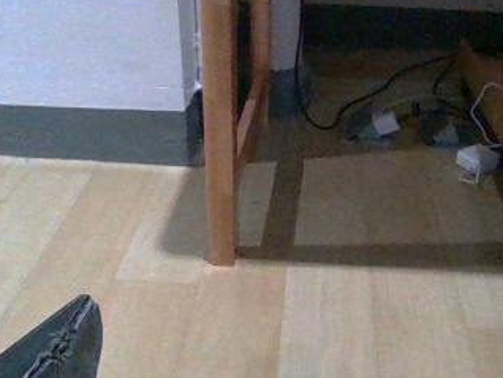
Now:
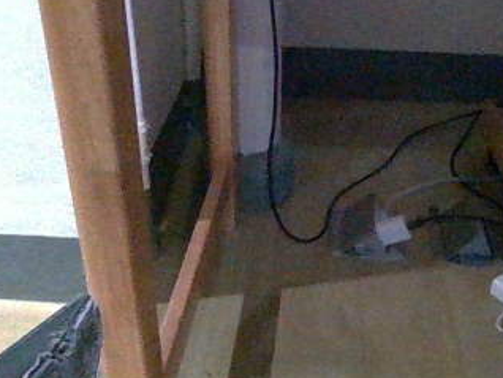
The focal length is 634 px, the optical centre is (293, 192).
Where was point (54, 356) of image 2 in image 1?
on the gripper
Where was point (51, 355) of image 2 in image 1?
on the gripper
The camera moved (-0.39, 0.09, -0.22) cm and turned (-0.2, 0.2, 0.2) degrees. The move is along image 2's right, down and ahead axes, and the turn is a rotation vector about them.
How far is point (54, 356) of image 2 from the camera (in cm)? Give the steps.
Same point in image 1: it moves with the camera, so can't triangulate
Estimated depth ≈ 8.4 cm
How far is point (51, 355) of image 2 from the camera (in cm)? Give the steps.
Same point in image 1: it moves with the camera, so can't triangulate
Estimated depth ≈ 8.4 cm
